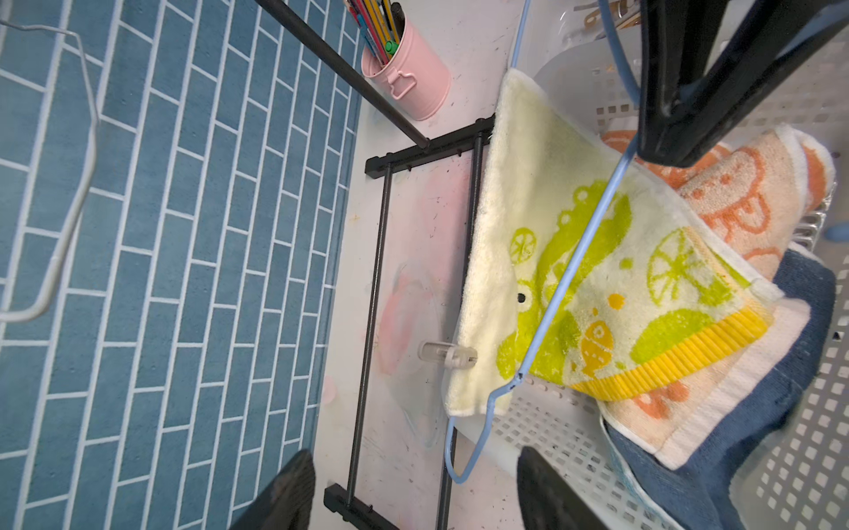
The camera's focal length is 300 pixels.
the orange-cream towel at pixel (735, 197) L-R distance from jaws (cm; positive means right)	21.9
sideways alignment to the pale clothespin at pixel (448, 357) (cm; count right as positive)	2.7
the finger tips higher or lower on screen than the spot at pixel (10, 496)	higher
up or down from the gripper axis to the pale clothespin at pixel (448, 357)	down
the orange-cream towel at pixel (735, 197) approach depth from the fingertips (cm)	14.4
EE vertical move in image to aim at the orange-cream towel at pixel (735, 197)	up
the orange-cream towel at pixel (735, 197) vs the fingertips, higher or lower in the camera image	higher
